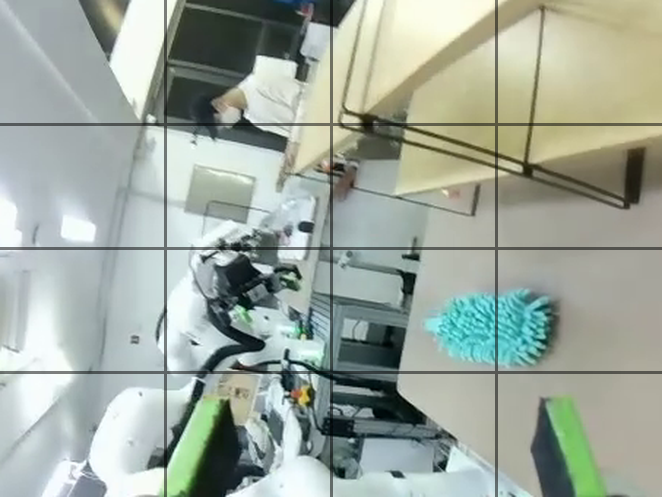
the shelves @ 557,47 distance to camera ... 48 cm
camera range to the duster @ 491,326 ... 72 cm
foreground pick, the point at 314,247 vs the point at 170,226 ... the point at 314,247
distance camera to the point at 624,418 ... 49 cm
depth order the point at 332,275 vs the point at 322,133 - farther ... the point at 332,275
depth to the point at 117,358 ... 416 cm
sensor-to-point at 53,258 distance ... 310 cm
